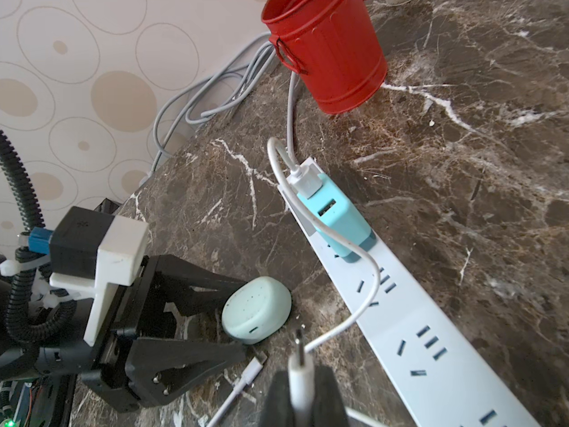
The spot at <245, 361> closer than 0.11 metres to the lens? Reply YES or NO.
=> NO
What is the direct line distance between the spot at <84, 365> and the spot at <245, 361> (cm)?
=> 11.4 centimetres
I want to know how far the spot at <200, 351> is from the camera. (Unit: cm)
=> 22.8 centimetres
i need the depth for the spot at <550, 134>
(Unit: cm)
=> 19.7 centimetres
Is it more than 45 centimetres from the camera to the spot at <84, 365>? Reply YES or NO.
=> NO
